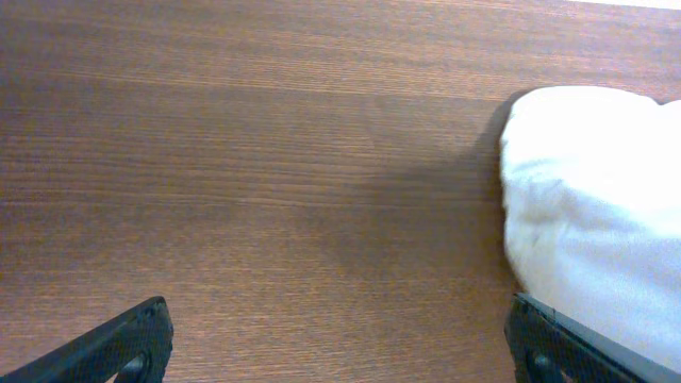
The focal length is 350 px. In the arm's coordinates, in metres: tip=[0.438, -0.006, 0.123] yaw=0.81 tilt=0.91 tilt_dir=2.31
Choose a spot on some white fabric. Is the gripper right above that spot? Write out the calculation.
White fabric: pixel (592, 136)
Spot straight below the gripper: (318, 338)
Gap right in the image ~ 0.230 m
Gap up in the image ~ 0.163 m
Image right, in the arm's axes = (cos(yaw), sin(yaw)) = (cos(0.81), sin(0.81)) = (0.689, 0.724)
Image up, in the arm's axes = (-sin(yaw), cos(yaw)) = (-0.724, 0.689)
Move = gap right * image right + gap up * image up = 0.230 * (0.689, 0.724) + 0.163 * (-0.724, 0.689) = (0.040, 0.279) m
Goal = tip + move = (0.438, -0.006) + (0.040, 0.279) = (0.478, 0.273) m
Length of the move = sqrt(0.040**2 + 0.279**2) = 0.282 m
Lined up (within 0.02 m)? 0.282 >= 0.02, so no
